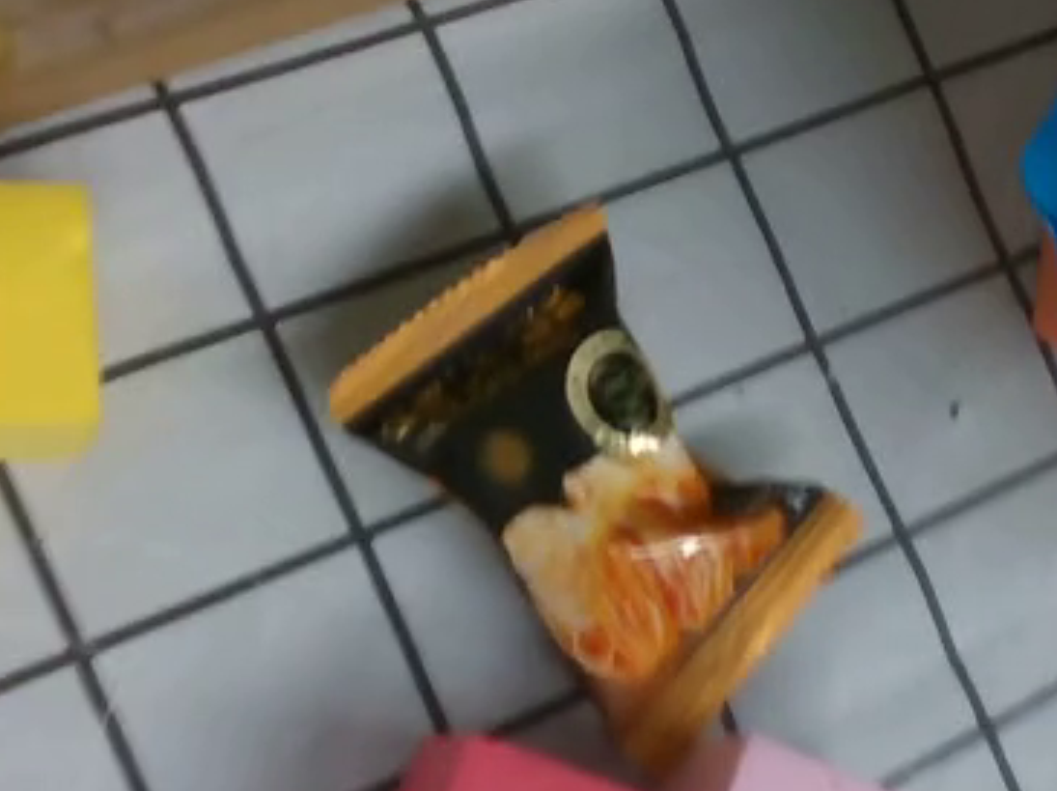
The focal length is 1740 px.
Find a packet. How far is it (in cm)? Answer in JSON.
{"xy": [664, 572], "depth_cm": 29.2}
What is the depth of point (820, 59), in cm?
34.9
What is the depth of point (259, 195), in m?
0.30
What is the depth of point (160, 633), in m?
0.28
